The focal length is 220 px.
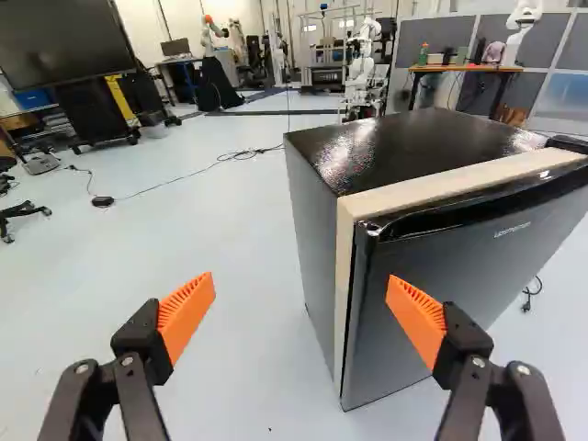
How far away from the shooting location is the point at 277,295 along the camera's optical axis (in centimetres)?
109.6

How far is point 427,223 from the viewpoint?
10.50 inches

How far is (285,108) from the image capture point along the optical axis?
4.44 meters

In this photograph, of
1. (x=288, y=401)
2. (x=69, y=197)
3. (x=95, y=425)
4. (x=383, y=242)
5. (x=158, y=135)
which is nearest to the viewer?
(x=95, y=425)

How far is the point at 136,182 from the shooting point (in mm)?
2270

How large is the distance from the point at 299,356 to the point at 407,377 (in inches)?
15.46

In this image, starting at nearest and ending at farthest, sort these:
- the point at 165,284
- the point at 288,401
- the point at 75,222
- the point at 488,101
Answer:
the point at 288,401
the point at 165,284
the point at 75,222
the point at 488,101

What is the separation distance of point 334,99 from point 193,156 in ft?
11.31

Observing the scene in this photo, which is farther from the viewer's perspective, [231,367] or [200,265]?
[200,265]

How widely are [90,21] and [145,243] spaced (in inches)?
116.73

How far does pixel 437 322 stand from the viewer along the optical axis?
12.5cm

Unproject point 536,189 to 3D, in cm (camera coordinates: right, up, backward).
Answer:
(32.6, 5.5, -29.8)

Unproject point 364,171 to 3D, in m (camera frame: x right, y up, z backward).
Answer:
(0.099, 0.093, -0.355)

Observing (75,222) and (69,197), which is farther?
(69,197)

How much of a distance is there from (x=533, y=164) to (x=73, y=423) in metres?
0.54

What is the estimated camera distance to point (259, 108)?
463.0 centimetres

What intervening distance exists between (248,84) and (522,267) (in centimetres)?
810.2

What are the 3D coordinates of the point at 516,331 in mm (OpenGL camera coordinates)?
(889, -424, -888)

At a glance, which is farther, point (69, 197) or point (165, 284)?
point (69, 197)

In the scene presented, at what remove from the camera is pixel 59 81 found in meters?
2.54

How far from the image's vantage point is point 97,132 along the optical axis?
3.15m

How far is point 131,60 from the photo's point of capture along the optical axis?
8.573 feet

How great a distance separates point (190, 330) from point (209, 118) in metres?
5.17
